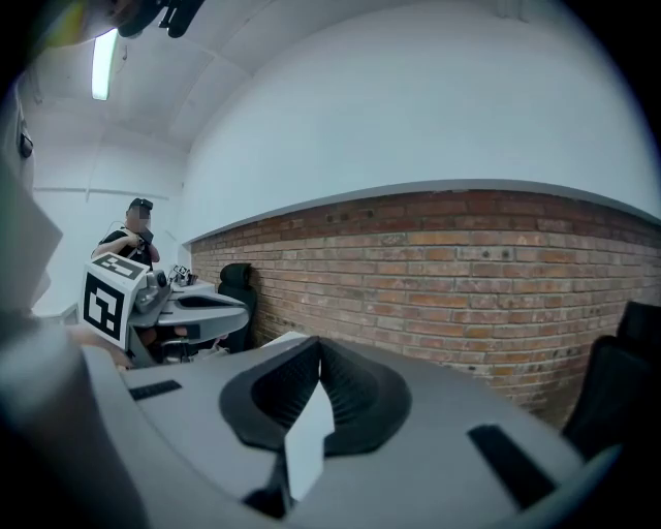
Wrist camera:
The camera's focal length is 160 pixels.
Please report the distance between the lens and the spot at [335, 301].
0.729 metres from the camera.
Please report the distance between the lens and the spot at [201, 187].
1.228 metres from the camera.
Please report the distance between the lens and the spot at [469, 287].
0.453 metres from the camera.
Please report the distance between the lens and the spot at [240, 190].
0.849 metres from the camera.
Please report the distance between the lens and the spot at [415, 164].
0.406 metres from the camera.
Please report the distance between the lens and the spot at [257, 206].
0.765 metres from the camera.
